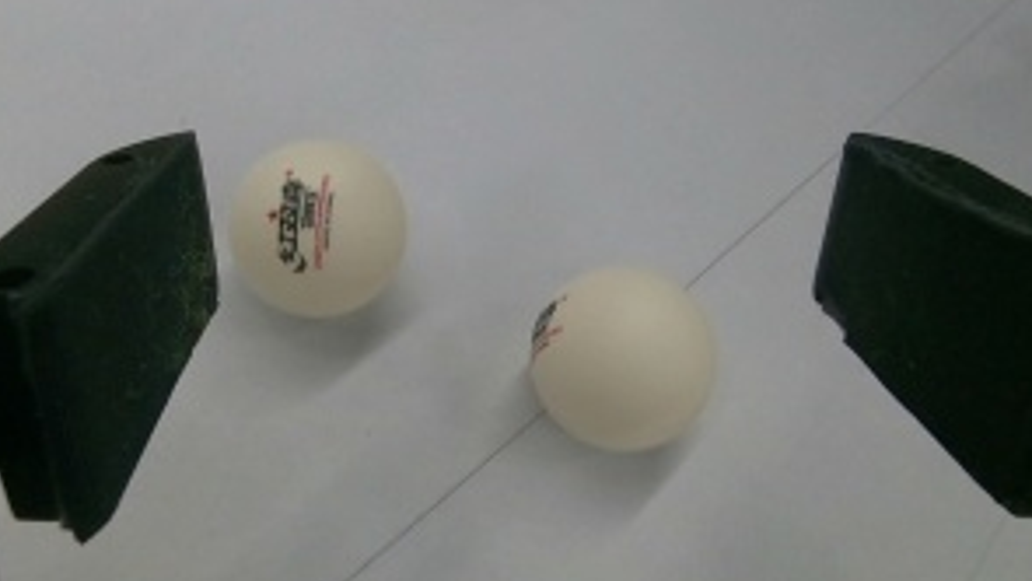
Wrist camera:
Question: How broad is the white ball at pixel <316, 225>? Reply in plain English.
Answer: 1.4 inches, roughly.

